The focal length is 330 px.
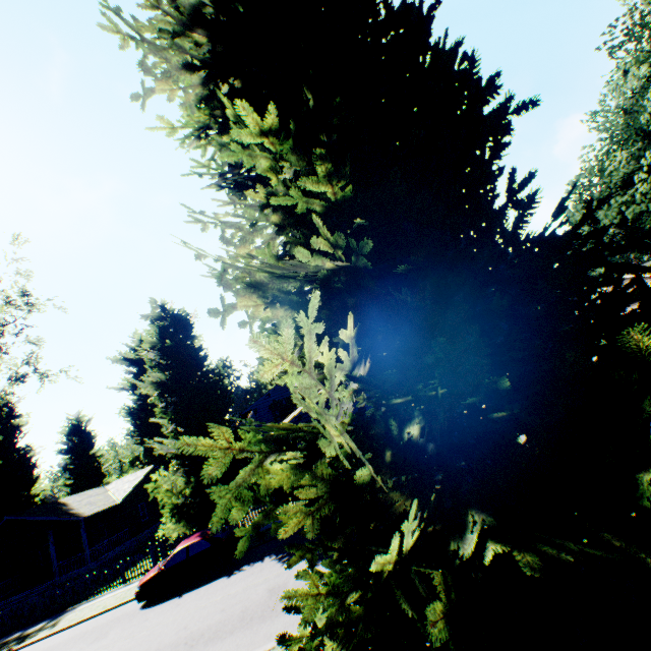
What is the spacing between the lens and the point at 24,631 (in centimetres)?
1770

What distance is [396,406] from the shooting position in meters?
3.62

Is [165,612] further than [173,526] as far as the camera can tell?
No

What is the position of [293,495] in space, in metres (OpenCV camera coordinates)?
(-0.47, 2.48, 4.73)

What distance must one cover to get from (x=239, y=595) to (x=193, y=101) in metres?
14.5

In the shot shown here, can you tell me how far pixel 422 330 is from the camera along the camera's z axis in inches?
150

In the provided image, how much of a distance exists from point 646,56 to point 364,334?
38497 mm

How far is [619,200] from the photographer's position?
22750 millimetres

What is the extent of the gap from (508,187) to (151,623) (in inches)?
692

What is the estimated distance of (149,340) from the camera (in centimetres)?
2092

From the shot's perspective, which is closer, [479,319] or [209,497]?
[479,319]

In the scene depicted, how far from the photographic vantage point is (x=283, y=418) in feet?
112

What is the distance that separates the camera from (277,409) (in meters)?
34.2

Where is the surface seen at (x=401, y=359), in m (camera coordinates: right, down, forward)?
(1.18, 0.53, 5.08)

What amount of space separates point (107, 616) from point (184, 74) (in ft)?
70.0

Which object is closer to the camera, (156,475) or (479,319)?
(479,319)

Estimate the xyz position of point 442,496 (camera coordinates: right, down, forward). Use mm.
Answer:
(1111, 1621, 3078)

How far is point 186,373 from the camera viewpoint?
2145cm

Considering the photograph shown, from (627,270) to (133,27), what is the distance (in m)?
7.75

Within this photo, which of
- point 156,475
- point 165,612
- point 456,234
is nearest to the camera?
point 456,234

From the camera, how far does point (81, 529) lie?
82.4ft

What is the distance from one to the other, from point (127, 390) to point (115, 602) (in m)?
33.8

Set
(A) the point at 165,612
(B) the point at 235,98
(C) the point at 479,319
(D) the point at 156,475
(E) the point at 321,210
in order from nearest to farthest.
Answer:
(C) the point at 479,319
(E) the point at 321,210
(B) the point at 235,98
(A) the point at 165,612
(D) the point at 156,475
